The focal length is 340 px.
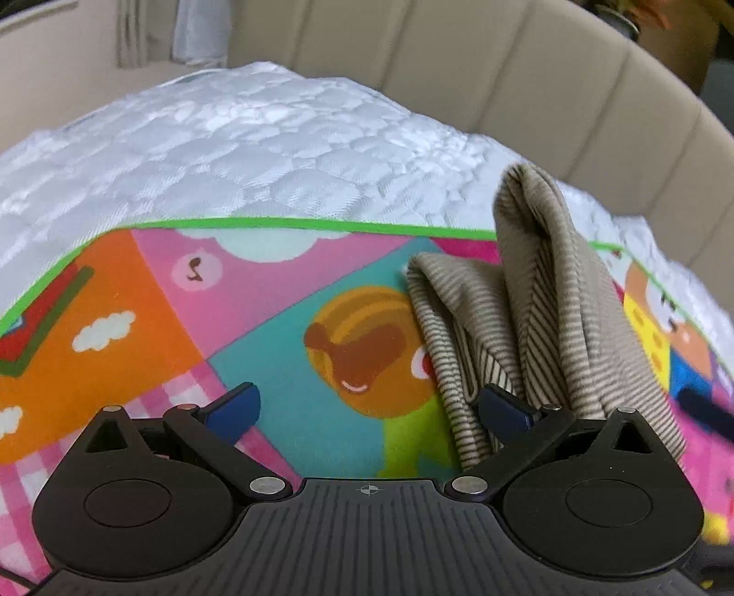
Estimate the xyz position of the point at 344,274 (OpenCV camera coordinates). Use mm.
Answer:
(-15, -19, 218)

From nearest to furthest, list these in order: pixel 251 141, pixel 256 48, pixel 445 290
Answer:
pixel 445 290 < pixel 251 141 < pixel 256 48

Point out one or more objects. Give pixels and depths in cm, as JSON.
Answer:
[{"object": "white quilted mattress", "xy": [257, 151], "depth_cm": 30.6}, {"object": "mat", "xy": [137, 311], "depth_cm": 15.4}]

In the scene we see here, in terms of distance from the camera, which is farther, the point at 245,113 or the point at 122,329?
the point at 245,113

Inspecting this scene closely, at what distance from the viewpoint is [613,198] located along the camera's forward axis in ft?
1.626

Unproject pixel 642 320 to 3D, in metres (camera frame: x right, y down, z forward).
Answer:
(0.323, 0.019, 0.306)

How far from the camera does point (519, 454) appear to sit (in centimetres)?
7.1

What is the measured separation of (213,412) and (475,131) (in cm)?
59.9

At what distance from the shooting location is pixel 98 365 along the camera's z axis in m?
0.127

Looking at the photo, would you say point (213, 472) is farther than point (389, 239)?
No

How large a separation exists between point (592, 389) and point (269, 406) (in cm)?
14.2

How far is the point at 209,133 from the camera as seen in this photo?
0.313 m

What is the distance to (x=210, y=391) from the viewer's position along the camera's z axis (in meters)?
0.145

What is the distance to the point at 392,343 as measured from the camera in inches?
7.64

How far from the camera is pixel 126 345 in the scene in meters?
0.140

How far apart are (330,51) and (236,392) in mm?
638

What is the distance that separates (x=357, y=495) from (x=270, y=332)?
5.06 inches

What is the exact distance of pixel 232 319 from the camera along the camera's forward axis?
0.175 metres
